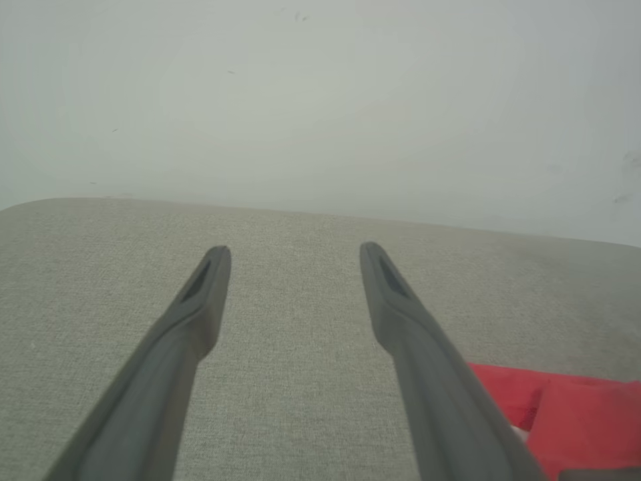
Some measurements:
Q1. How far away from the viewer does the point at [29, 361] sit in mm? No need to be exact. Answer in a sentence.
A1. The distance from the camera to the point at [29, 361] is 235 mm.

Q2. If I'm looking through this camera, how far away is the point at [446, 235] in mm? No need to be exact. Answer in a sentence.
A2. From the viewpoint of this photo, the point at [446, 235] is 484 mm away.

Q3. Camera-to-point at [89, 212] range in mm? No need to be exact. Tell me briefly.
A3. The camera depth at the point at [89, 212] is 424 mm.

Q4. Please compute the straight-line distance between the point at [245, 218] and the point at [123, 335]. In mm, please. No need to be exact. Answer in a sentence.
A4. The 3D distance between the point at [245, 218] and the point at [123, 335] comes to 228 mm.

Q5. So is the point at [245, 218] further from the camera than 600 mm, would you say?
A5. Nope

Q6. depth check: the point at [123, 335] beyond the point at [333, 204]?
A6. Nope

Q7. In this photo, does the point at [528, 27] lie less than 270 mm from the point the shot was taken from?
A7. Nope

